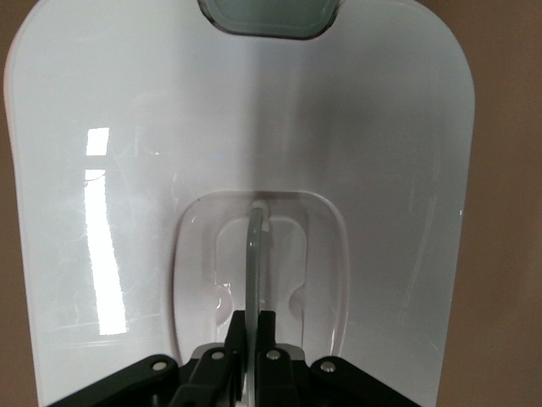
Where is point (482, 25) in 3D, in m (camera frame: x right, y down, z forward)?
(0.172, -0.150, 0.269)

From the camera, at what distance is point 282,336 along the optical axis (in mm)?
219

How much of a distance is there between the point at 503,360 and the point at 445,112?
314mm

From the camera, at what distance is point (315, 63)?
188 mm

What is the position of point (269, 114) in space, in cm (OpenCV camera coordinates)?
(-0.2, -5.4, 19.2)

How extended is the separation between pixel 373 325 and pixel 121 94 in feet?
0.710

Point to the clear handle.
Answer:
(254, 253)

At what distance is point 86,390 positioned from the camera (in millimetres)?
98

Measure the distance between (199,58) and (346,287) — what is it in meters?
0.169

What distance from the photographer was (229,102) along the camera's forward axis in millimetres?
188

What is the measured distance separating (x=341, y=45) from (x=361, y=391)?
17.4cm

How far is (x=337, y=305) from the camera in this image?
222mm

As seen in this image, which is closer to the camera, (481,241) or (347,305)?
(347,305)

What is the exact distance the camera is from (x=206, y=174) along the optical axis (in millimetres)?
196

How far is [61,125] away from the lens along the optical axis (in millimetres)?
176

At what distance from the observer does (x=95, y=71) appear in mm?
172

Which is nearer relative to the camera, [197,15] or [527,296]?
[197,15]
